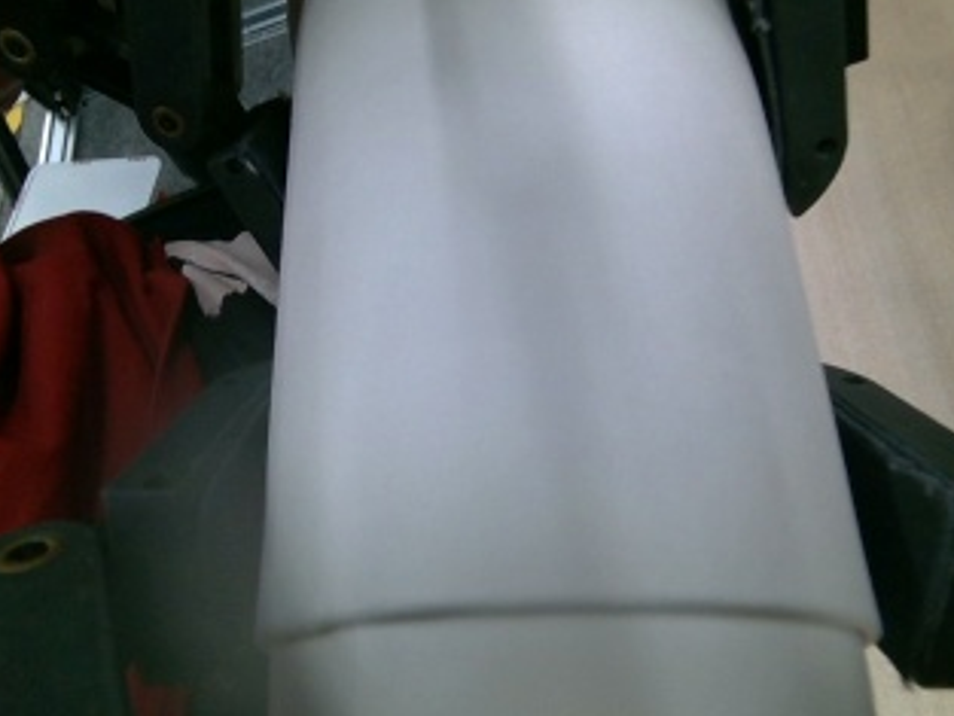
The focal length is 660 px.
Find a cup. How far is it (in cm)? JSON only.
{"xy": [544, 324], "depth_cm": 6.1}
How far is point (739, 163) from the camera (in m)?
0.070
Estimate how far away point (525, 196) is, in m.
0.064
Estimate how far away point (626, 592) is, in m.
0.055
